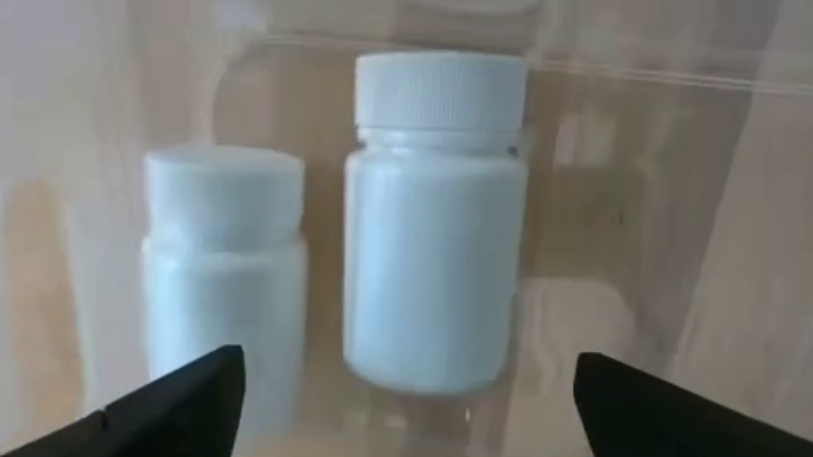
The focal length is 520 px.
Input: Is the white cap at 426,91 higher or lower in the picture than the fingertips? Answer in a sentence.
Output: In the picture, the white cap at 426,91 appears higher than the fingertips.
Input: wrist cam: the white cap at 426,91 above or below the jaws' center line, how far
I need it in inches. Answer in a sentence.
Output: Go 2.3in up.
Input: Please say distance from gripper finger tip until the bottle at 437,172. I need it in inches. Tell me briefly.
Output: 1.7in.
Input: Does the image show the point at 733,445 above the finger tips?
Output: No.
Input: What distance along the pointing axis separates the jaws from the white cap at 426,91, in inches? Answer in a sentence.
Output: I'd say 0.2in.
